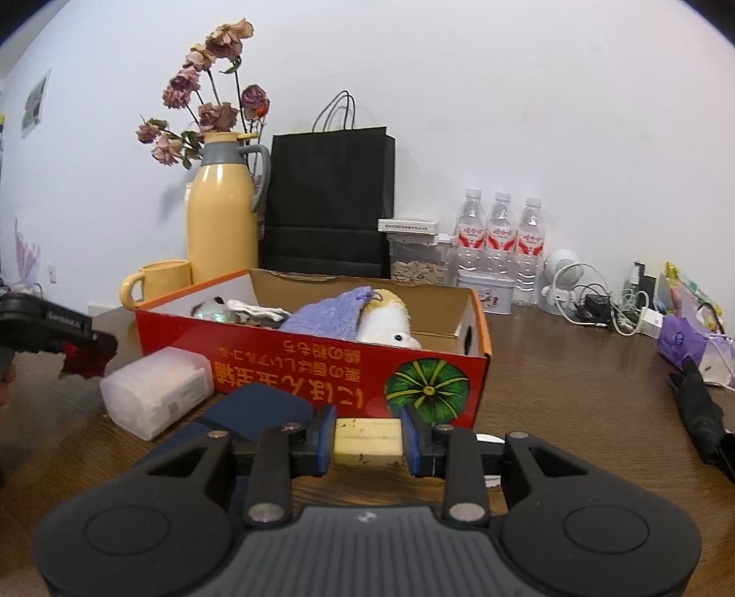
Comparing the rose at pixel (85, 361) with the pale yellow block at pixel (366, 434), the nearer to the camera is the pale yellow block.
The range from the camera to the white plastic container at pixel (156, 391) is 214 mm.
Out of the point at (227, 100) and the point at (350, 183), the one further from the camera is the point at (227, 100).
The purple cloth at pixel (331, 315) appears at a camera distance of 348 mm.
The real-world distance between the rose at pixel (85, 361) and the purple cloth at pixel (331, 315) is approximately 252 mm.
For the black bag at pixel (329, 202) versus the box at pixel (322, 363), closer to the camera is the box.
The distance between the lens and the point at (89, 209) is 922 mm.
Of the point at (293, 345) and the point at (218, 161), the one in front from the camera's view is the point at (293, 345).
